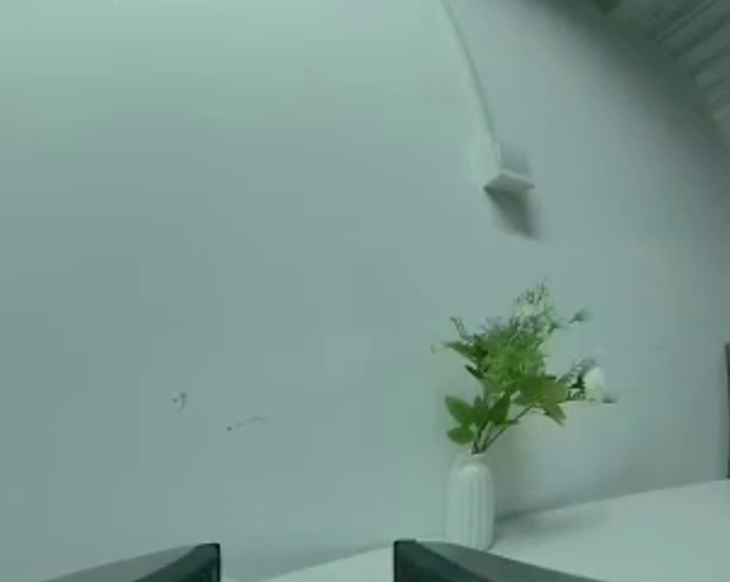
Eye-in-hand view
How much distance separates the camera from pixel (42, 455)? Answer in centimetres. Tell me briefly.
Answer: Depth: 29.9 cm.
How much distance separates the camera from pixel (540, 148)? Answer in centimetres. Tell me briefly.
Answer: Depth: 78.0 cm.
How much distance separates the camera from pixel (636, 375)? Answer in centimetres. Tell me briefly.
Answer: Depth: 73.0 cm.
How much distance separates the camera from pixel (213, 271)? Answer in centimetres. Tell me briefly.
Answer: Depth: 44.2 cm.
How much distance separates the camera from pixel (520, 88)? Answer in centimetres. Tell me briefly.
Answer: Depth: 82.8 cm.
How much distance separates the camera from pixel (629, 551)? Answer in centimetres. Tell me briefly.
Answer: Depth: 34.2 cm.
